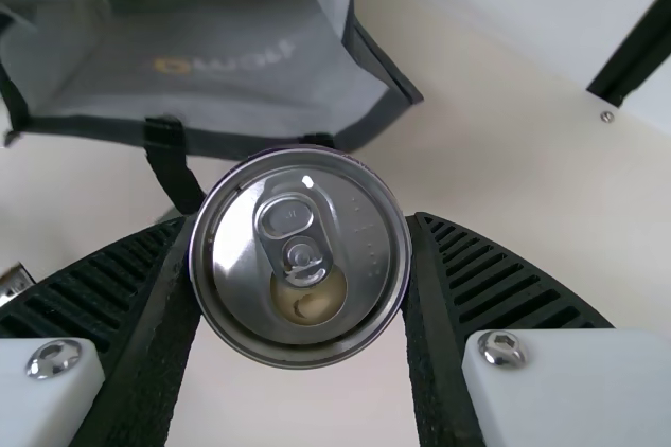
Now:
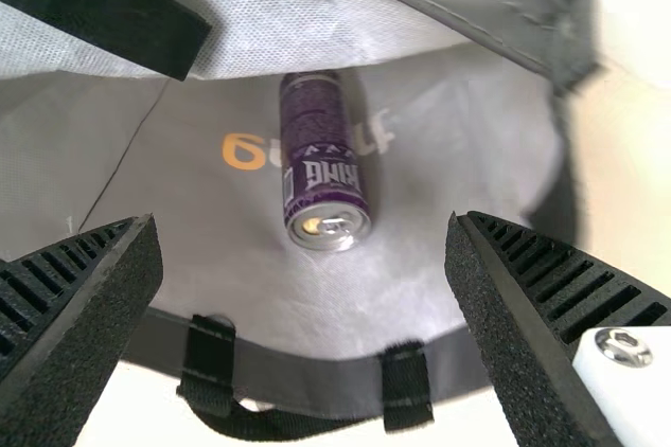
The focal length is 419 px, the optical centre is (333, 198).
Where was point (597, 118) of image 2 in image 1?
[425, 38]
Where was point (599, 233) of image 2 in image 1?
[432, 106]
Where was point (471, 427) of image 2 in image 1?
hidden
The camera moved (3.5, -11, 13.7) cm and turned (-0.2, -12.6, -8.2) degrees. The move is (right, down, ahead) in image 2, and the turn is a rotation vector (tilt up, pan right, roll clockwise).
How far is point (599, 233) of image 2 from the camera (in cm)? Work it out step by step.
In image 1: (432, 106)
Lens distortion: small
Corrected for the turn = (432, 106) rotated by (0.2, 12.6, 8.2) degrees = (550, 120)
Shift in y = 120 − 233 = -113 px
Pixels from centre = 120 − 198 = -78 px
Depth = (focal length × move down − pixels from centre × move ahead) ÷ shift = (419 × (-11) − (-78) × 13.7) ÷ (-113) = (-4609 − (-1068.6)) ÷ (-113) = -3540.4 ÷ (-113) = 31.3 cm
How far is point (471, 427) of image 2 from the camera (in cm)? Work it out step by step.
In image 1: hidden, so can't triangulate
Estimated depth ≈ 27.1 cm
